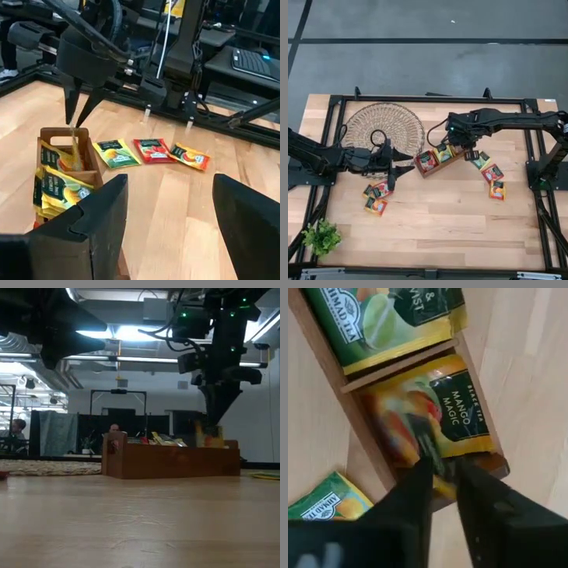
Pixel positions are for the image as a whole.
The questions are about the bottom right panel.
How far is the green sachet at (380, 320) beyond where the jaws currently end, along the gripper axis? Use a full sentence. Moving straight along its axis, the tool tip reaches the level of the green sachet at (380, 320) after 1.8 in.
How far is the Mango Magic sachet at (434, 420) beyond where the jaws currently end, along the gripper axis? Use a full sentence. Moving straight along its axis, the tool tip reaches the level of the Mango Magic sachet at (434, 420) after 1.9 in.
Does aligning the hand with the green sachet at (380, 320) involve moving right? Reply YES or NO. NO
